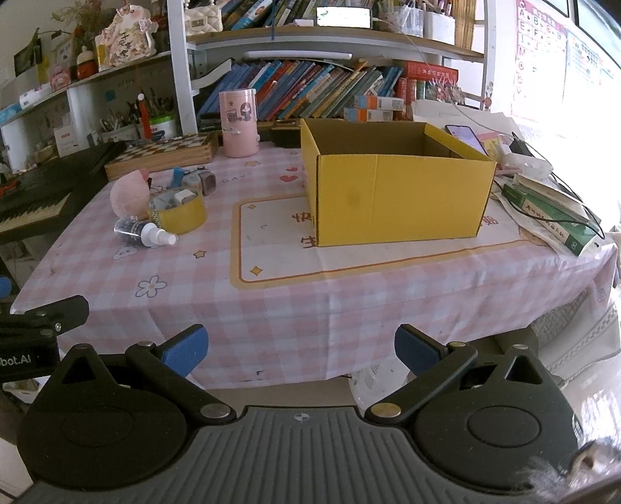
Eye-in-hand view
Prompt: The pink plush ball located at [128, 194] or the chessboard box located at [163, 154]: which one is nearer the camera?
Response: The pink plush ball.

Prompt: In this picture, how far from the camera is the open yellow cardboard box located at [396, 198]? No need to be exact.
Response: ~321 mm.

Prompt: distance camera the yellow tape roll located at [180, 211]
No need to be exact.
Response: ~377 mm.

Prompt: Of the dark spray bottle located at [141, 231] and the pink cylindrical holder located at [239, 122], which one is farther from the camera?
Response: The pink cylindrical holder.

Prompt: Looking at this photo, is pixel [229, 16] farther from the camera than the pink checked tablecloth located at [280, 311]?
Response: Yes.

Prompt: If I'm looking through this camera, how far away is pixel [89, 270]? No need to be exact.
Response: ~334 mm.

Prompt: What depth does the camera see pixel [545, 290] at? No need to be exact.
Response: ~377 mm.

